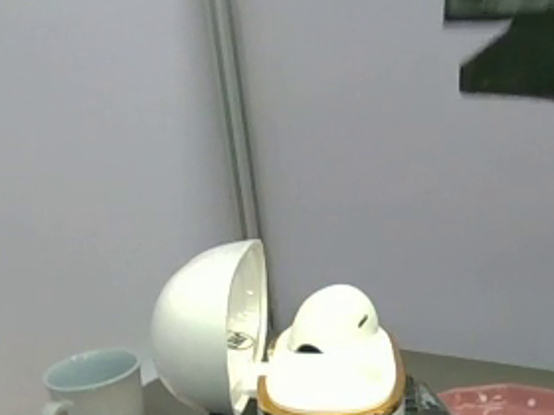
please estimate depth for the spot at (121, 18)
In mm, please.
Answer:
887 millimeters
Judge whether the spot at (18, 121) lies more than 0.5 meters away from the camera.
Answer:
yes
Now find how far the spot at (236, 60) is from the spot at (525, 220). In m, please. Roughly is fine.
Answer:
0.42 meters
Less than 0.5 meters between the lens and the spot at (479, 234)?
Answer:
no
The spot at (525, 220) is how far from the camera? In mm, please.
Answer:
811 millimeters
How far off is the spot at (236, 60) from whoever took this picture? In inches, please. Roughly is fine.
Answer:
39 inches
